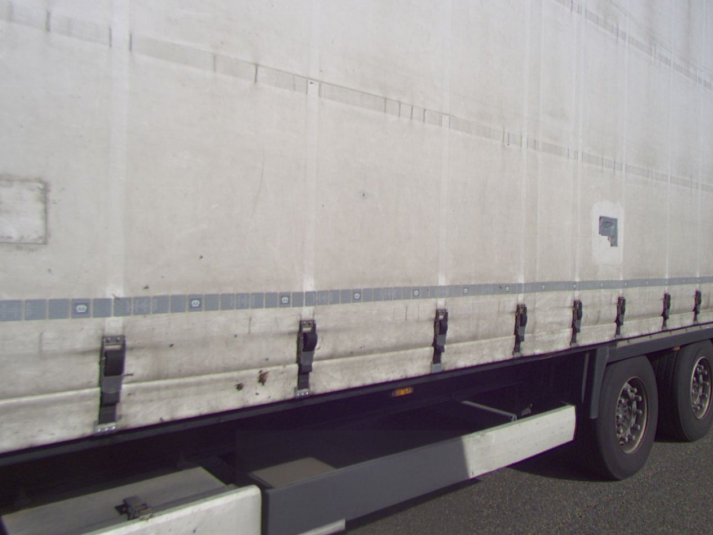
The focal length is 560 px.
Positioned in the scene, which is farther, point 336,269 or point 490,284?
point 490,284

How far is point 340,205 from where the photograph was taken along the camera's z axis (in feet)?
6.54

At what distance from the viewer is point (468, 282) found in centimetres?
260

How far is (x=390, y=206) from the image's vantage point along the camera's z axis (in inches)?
90.7

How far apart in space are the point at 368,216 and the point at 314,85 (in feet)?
1.70

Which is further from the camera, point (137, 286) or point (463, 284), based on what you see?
point (463, 284)

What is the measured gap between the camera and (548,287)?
2993mm

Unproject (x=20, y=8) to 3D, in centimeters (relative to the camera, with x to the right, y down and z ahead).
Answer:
(-85, -63, 144)

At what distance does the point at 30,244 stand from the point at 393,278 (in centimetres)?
125

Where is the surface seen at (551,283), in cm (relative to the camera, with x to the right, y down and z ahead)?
(105, 9, 298)

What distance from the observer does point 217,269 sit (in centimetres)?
174

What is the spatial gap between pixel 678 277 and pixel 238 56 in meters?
3.67

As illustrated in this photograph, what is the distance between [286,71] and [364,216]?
0.64m

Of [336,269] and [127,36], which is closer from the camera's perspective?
[127,36]

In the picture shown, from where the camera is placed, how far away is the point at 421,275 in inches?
93.9

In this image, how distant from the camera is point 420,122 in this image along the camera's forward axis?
7.70 feet

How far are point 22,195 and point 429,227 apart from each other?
1.51 metres

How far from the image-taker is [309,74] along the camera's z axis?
203 centimetres

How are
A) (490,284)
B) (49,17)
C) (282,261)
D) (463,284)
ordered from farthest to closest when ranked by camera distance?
(490,284), (463,284), (282,261), (49,17)

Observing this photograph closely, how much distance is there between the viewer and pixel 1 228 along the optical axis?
1476 millimetres

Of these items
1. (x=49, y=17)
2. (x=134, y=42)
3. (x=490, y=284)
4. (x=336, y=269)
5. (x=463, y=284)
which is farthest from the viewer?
(x=490, y=284)

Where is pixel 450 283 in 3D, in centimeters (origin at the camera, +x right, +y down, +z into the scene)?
(43, 7, 255)

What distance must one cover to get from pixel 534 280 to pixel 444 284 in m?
0.54
